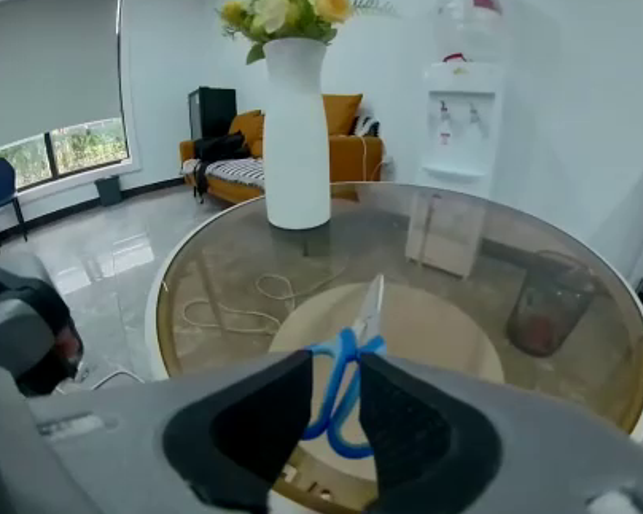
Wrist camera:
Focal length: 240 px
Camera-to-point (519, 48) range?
590mm
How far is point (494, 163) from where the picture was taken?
690mm
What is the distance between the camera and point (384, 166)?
1352mm
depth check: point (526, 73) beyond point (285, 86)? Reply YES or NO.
YES
